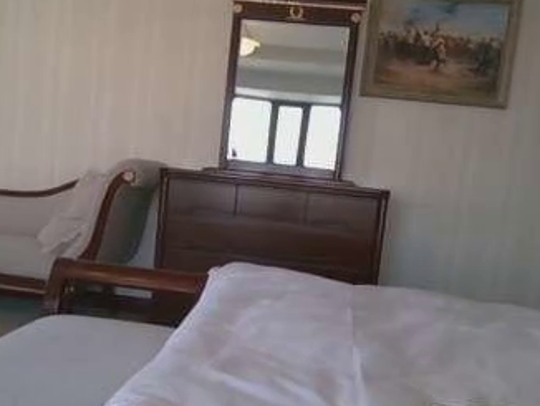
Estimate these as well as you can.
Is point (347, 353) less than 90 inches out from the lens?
yes

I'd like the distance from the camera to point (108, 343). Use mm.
Its depth is about 1536 millimetres.

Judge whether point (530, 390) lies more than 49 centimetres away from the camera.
yes

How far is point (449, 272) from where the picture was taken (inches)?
Around 147.3 inches.

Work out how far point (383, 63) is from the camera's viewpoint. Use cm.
Its depth is about 372.9 centimetres.

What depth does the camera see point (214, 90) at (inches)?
It's roughly 149.6 inches from the lens.

